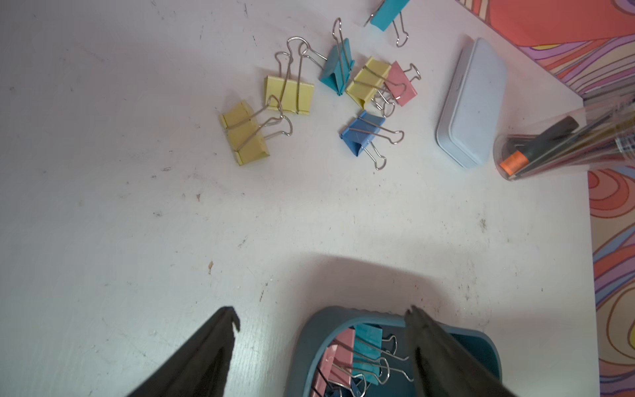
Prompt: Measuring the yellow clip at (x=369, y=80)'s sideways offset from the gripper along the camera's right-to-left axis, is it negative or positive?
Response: Negative

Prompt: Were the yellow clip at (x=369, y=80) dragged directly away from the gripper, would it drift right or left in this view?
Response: Right

